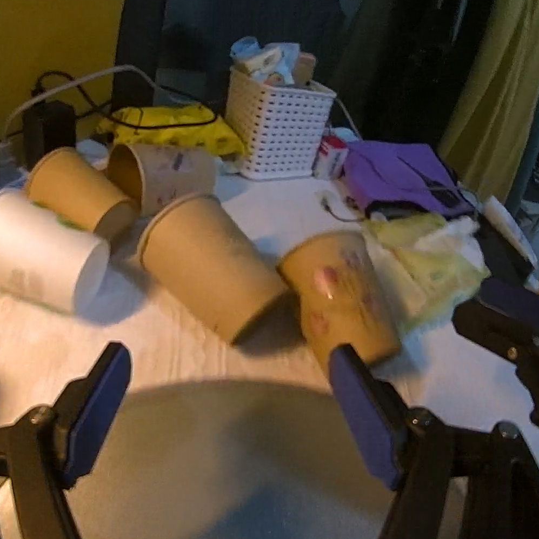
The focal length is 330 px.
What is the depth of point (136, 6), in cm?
27.2
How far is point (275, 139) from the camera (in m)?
0.343
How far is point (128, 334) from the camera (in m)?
0.207
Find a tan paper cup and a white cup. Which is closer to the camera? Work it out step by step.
Tan paper cup: pixel (194, 250), depth ~ 19.4 cm
White cup: pixel (20, 247), depth ~ 17.2 cm
Compare the depths: 17.2 < 19.4
Answer: white cup
